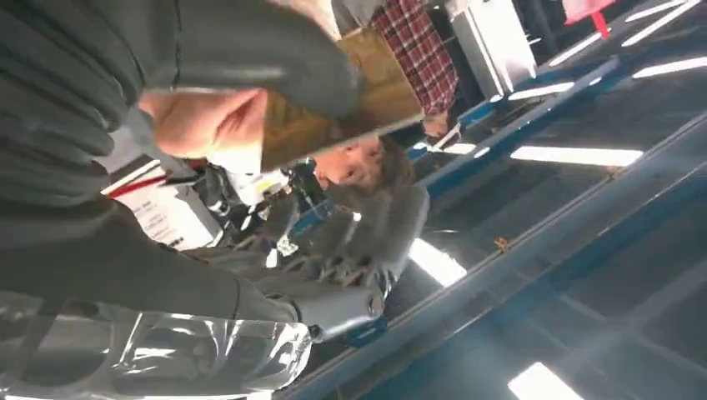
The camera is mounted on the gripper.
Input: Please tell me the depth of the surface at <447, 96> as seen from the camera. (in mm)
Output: 2294 millimetres, roughly.
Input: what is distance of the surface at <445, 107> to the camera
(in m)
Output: The camera is 2.361 metres from the surface at <445, 107>.
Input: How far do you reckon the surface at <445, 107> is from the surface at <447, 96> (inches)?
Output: It's about 3.3 inches.
